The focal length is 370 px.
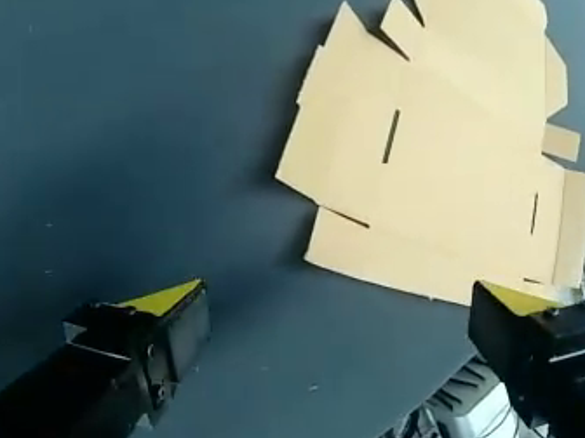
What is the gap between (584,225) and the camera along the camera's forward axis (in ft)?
1.051

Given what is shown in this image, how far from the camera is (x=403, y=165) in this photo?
0.870 feet

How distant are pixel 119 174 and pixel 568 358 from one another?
8.71 inches

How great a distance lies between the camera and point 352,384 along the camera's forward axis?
25.1 centimetres

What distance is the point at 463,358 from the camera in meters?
0.290

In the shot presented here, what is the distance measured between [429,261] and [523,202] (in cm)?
13.9

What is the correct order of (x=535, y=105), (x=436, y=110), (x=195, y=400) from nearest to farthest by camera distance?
(x=195, y=400), (x=436, y=110), (x=535, y=105)

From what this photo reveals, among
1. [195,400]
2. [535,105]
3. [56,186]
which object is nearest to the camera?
[56,186]

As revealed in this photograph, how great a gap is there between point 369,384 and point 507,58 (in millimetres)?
348

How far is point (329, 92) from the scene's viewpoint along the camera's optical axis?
23.9cm

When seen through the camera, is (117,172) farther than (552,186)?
No

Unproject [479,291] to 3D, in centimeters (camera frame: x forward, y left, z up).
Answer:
(9.9, -5.5, -2.4)

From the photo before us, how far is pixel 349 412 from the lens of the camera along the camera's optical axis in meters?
0.251

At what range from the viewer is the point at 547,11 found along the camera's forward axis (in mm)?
355

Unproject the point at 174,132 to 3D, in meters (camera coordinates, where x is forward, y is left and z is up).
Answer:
(0.211, 0.072, 0.050)

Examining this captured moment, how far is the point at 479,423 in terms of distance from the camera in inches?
35.10

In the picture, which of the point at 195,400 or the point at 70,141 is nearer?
the point at 70,141

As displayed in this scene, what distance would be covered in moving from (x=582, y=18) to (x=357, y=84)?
51.8 centimetres

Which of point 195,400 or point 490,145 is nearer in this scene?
point 195,400

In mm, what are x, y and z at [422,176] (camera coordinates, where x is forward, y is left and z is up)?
(271, -100, 32)

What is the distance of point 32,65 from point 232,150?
5.88 inches

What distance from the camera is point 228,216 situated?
8.77 inches

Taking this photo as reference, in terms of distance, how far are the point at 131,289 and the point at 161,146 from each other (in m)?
0.087
